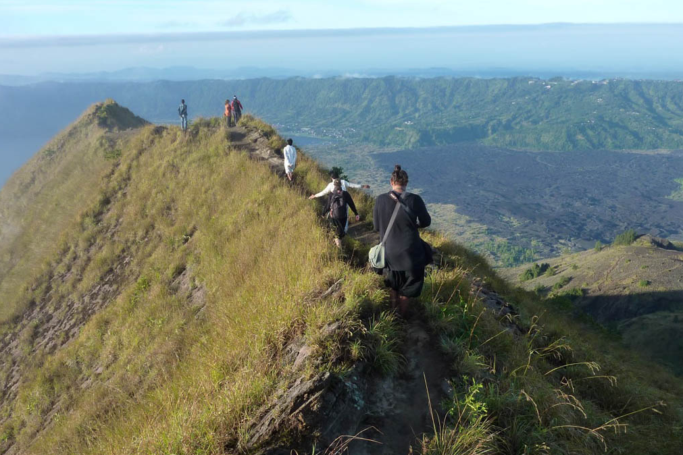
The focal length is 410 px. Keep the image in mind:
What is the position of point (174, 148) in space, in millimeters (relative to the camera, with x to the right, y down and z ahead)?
(-7531, -3577, 18340)

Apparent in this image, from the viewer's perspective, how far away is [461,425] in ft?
13.8

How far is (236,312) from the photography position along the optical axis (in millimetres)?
6239

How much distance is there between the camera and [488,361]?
5.36 metres

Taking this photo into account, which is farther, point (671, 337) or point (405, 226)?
point (671, 337)

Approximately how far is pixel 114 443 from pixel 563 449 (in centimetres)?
454

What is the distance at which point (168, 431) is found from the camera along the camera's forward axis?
3.86 meters

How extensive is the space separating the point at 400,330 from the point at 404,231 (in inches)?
52.4

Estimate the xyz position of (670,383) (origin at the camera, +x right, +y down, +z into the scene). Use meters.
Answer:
(12.48, 5.93, 16.13)

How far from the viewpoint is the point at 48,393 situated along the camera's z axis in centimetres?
990

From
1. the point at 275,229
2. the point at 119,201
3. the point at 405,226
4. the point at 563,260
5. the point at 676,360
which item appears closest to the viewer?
the point at 405,226

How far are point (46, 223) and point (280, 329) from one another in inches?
778

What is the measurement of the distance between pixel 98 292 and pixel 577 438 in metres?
13.4

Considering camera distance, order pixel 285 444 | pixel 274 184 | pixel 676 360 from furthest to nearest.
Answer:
pixel 676 360
pixel 274 184
pixel 285 444

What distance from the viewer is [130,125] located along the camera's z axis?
31.7m

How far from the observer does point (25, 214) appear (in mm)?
22434

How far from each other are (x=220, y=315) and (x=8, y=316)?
1221cm

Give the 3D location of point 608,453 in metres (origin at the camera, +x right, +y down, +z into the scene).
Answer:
(2.97, 2.52, 4.74)

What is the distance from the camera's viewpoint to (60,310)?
1333 cm

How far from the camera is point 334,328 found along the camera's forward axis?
4.94m

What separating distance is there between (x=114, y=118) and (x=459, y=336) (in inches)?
1309

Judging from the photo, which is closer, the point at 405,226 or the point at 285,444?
the point at 285,444

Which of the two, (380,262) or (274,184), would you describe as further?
(274,184)
